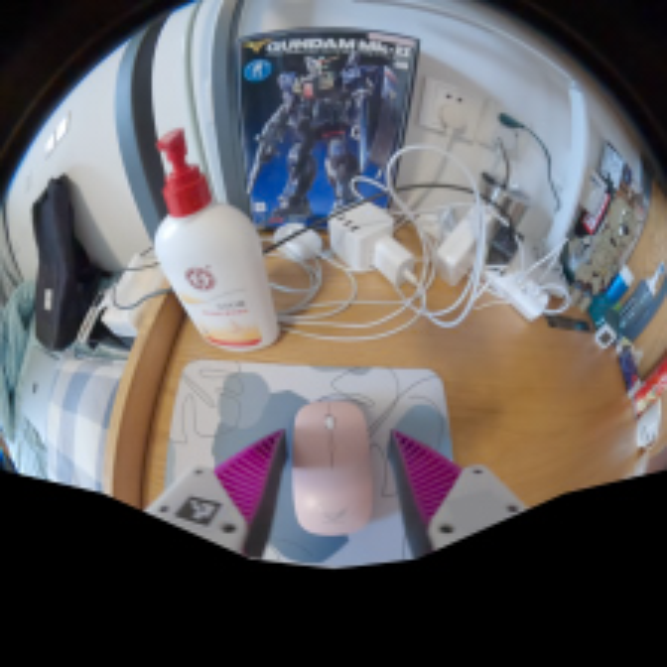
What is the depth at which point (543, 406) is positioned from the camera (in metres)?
0.23

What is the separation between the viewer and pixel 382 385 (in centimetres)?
24.1

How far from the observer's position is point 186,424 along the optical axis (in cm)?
21.1

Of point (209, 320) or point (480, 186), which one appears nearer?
point (209, 320)

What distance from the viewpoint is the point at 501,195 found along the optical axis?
0.26 m

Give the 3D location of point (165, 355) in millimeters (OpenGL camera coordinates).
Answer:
(-185, -25, -241)

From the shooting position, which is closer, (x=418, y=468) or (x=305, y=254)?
(x=418, y=468)

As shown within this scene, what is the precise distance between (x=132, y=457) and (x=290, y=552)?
0.562ft

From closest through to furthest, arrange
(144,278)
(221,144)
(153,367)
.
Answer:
1. (153,367)
2. (221,144)
3. (144,278)

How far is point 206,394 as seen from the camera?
8.99 inches

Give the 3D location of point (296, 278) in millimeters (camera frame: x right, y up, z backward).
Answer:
(-46, 66, -311)

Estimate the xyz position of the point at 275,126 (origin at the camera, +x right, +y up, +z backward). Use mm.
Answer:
(-67, 234, -220)

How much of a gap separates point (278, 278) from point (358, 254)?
0.334 ft

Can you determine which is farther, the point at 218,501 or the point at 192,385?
the point at 192,385

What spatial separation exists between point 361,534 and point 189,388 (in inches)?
8.37

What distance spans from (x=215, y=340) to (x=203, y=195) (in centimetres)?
15.2

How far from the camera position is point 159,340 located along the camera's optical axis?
0.763 feet

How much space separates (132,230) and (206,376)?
0.49 metres

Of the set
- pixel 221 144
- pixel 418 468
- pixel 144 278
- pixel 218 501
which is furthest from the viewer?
pixel 144 278

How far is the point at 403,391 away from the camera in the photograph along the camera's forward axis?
238 mm

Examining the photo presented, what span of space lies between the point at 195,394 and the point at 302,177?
278mm

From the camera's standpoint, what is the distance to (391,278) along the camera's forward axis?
0.30 m

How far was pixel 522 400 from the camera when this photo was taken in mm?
232
